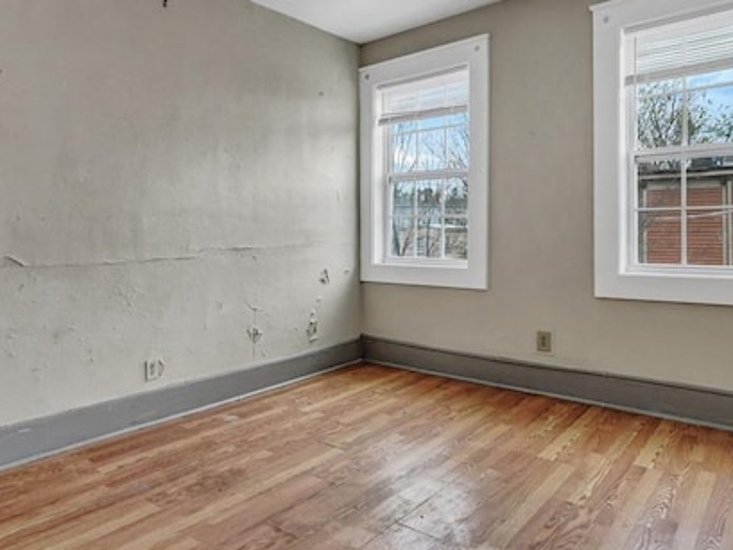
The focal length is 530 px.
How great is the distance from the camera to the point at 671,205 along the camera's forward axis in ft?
9.83

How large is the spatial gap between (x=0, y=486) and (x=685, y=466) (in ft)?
9.51

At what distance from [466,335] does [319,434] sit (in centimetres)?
140

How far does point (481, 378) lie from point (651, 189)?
161cm

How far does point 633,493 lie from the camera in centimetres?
217

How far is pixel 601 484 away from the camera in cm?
224

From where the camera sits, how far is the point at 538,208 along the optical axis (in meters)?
3.37

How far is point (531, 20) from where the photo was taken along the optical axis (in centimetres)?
329

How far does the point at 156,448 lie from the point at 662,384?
2.69 metres

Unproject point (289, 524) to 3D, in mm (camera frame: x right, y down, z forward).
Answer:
(-279, 884, 1948)

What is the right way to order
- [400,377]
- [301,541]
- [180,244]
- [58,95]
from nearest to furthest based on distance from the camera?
[301,541] → [58,95] → [180,244] → [400,377]

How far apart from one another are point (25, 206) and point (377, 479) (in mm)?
2006

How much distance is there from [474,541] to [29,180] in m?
2.41

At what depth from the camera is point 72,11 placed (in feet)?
8.16

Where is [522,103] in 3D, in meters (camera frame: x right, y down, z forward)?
(1.01, -1.12, 3.37)

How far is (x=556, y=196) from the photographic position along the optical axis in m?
3.29

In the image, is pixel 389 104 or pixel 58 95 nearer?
pixel 58 95

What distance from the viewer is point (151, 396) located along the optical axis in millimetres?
2913

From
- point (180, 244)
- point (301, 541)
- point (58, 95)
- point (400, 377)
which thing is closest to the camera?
point (301, 541)

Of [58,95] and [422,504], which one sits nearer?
[422,504]

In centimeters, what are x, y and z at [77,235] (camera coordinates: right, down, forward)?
(-144, -20, 258)

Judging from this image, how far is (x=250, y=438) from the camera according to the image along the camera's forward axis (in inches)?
108

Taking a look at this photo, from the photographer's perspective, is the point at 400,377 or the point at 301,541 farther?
the point at 400,377
